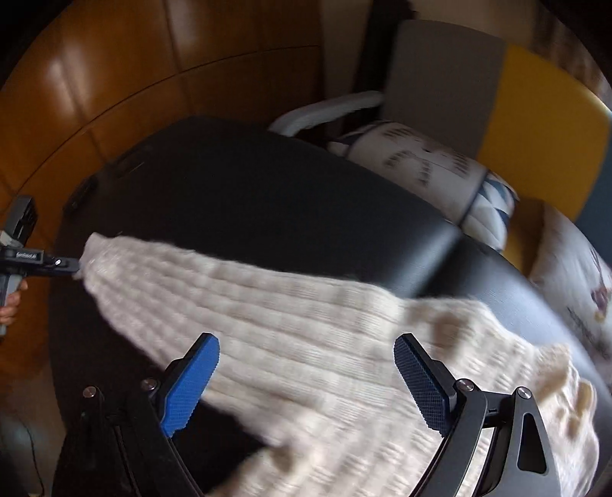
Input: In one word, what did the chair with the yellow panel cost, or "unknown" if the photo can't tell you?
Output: Unknown
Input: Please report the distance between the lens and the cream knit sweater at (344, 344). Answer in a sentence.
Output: The depth is 0.147 metres.
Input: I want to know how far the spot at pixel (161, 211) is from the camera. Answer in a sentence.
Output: The spot at pixel (161, 211) sits about 0.268 metres away.
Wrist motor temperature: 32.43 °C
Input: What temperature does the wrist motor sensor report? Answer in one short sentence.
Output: The wrist motor sensor reports 32.43 °C.
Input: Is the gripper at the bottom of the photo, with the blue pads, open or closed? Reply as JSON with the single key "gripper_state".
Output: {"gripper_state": "open"}
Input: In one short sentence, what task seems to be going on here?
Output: A cream knitted item seems to be being spread out or folded on a black surface.
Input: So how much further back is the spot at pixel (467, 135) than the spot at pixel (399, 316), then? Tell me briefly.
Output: Just about 0.339 metres.
